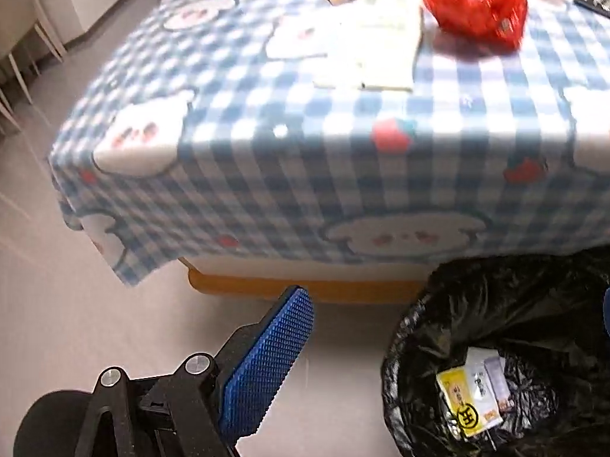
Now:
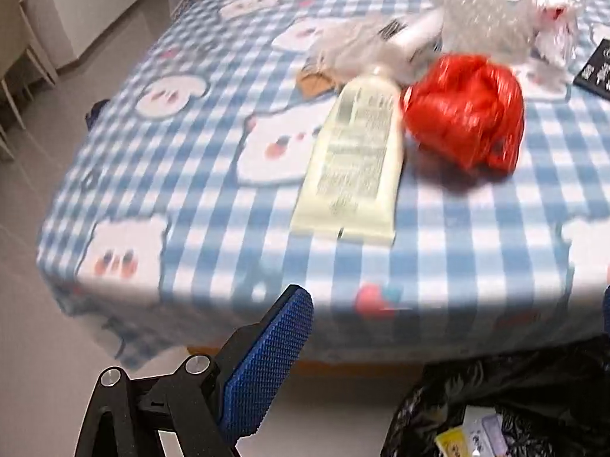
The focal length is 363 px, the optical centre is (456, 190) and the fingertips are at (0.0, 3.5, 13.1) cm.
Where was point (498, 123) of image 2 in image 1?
[505, 0]
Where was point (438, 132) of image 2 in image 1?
[453, 3]
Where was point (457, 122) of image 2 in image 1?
out of view
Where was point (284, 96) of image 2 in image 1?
[310, 3]
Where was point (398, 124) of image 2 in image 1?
[417, 9]
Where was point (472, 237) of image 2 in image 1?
[482, 89]
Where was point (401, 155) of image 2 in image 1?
[419, 32]
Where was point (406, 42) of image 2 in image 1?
out of view
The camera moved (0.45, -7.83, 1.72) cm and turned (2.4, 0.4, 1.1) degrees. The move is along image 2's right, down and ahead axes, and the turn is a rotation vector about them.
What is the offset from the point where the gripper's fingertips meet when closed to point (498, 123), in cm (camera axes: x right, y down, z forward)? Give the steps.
In image 1: (505, 0)
Lens distortion: too large to triangulate
Depth by eye ≈ 20.2 cm
Right of the camera = (x − centre x) × depth / focal length = (498 − 456) × 20.2 / 363 = 2.3 cm
Down from the camera = (y − centre y) × depth / focal length = (123 − 190) × 20.2 / 363 = -3.7 cm
From the fingertips = (right, down, depth) − fingertips = (2.3, -3.7, 20.2) − (0.0, 3.5, 13.1) = (2.3, -7.2, 7.1) cm
Would closing now pinch that exact spot? no
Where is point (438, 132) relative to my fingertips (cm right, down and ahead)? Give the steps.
In image 1: (453, 3)
Lens distortion: too large to triangulate
Depth by eye ≈ 19.2 cm
Right of the camera = (x − centre x) × depth / focal length = (438 − 456) × 19.2 / 363 = -1.0 cm
Down from the camera = (y − centre y) × depth / focal length = (132 − 190) × 19.2 / 363 = -3.1 cm
From the fingertips = (right, down, depth) − fingertips = (-1.0, -3.1, 19.2) − (0.0, 3.5, 13.1) = (-1.0, -6.6, 6.1) cm
Would closing now pinch that exact spot? no
